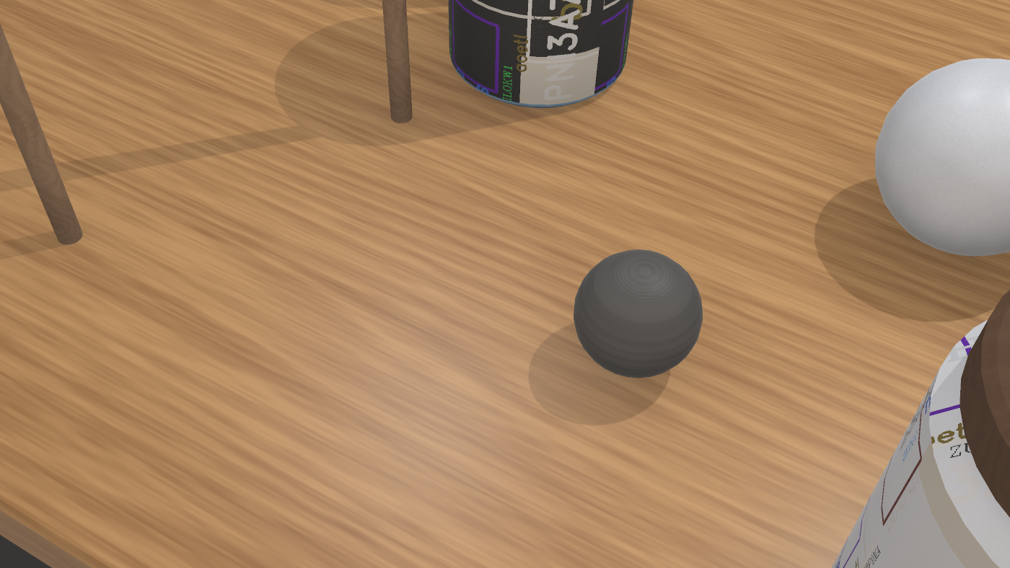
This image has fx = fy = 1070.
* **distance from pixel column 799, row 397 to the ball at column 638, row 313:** 6.5 centimeters.
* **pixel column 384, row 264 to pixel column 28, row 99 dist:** 12.3 centimeters.
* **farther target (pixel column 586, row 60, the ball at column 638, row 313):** Pixel column 586, row 60.
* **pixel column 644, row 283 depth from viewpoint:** 31.4 centimeters.
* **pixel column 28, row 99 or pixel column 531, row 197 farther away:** Pixel column 531, row 197.
